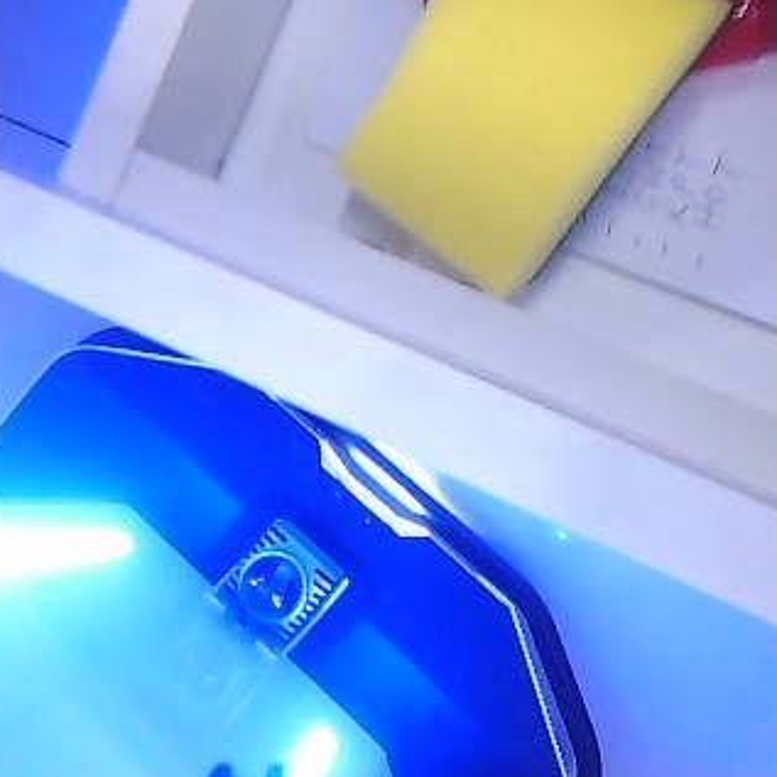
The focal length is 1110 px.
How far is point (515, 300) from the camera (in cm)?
35.5
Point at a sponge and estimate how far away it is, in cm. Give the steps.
Location: (557, 37)
Endpoints: (423, 23), (621, 155)
Apparent size = √((621 - 423)² + (155 - 23)²) = 238 px
True size ≈ 6.8 cm
Depth = focal length · true size / apparent size = 1110 · 6.8 / 238 = 31.7 cm
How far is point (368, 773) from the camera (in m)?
0.781
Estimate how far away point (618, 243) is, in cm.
34.8
